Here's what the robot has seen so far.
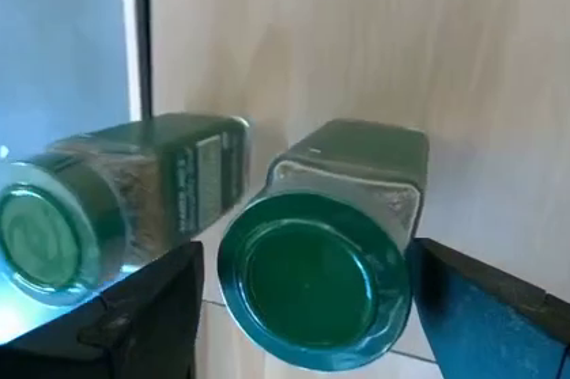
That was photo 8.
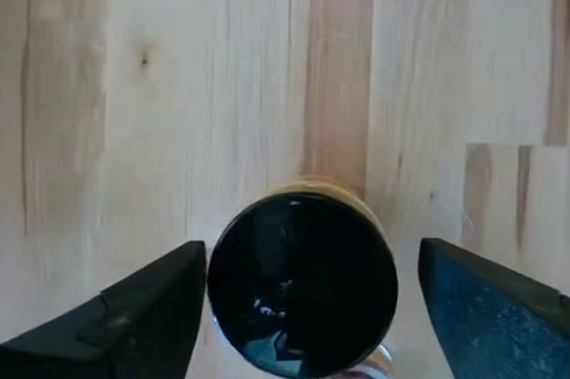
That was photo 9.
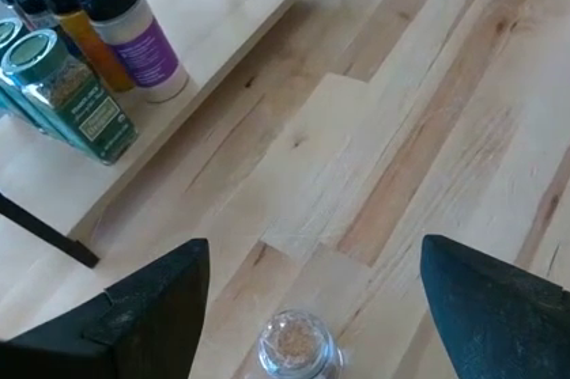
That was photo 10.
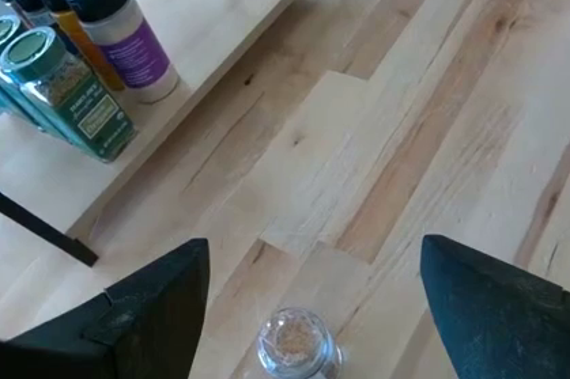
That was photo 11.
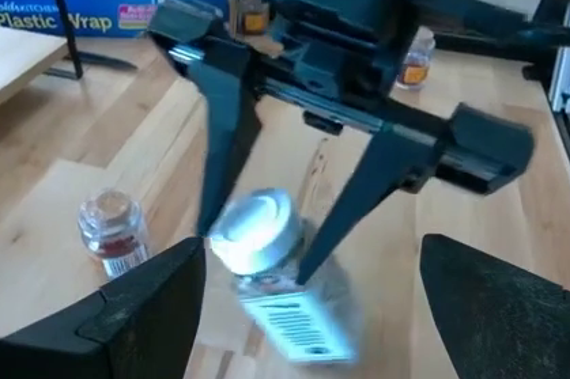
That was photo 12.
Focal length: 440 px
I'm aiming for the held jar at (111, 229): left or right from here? Left
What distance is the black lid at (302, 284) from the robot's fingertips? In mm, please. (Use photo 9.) About 8 millimetres
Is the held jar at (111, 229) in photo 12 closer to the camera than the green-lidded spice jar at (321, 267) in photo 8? No
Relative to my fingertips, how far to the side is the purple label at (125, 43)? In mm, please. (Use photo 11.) 126 millimetres to the left
